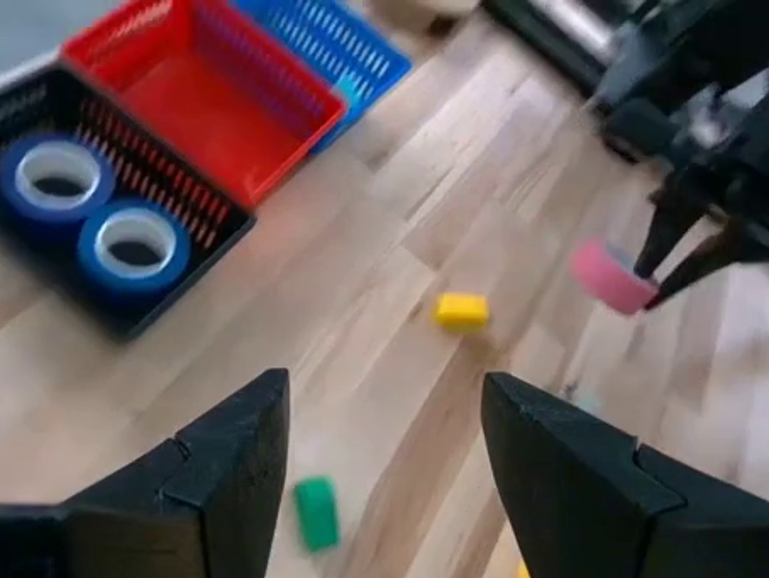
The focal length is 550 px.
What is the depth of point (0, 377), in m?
0.289
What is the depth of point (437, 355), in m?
0.406
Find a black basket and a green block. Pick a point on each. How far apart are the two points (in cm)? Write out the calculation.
Black basket: at (51, 102), depth ≈ 33.6 cm
Green block: at (314, 492), depth ≈ 30.5 cm
Difference across the image ≈ 28.2 cm
Depth difference = 33.6 - 30.5 = 3.1 cm
Distance = √(difference across the image² + depth difference²) = √(28.2² + 3.1²) = 28.4 cm
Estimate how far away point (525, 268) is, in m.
0.485
